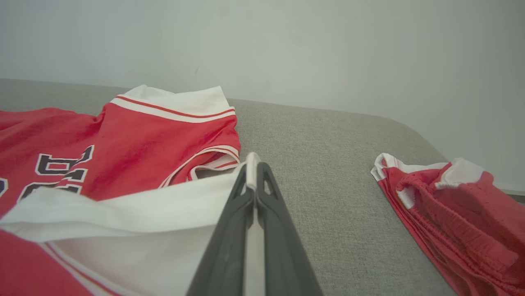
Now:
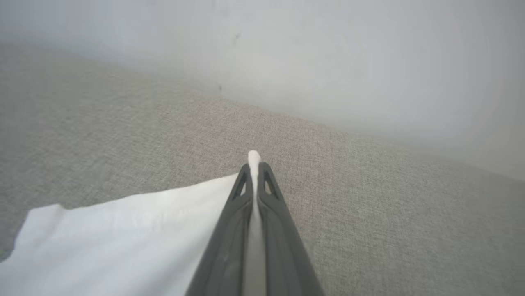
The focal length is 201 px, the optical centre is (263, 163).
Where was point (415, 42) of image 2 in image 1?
[281, 59]
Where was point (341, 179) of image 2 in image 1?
[239, 105]
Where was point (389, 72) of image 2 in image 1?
[274, 77]
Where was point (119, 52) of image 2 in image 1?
[106, 83]
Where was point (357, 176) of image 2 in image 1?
[247, 105]
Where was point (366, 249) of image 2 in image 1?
[245, 117]
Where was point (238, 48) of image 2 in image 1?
[188, 73]
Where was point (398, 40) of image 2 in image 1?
[272, 59]
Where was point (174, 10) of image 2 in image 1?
[147, 54]
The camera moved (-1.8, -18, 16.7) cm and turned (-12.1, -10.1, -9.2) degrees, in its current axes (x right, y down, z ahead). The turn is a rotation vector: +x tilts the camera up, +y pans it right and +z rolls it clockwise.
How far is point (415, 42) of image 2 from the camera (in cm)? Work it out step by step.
In image 1: (281, 59)
Lens distortion: too large to triangulate
Depth ~ 23.9 cm
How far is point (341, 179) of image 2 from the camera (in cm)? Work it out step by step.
In image 1: (239, 105)
Lens distortion: small
Without the rotation = (239, 105) rotated by (12.1, 10.1, 9.2) degrees = (288, 55)
Shift in y = 55 - 179 = -124 px
Pixels from centre = 55 - 163 = -108 px
Depth = (focal length * move down - pixels from centre * move ahead) / shift = (201 * (-18) - (-108) * 16.7) / (-124) = (-3618 - (-1803.6)) / (-124) = -1814.4 / (-124) = 14.6 cm
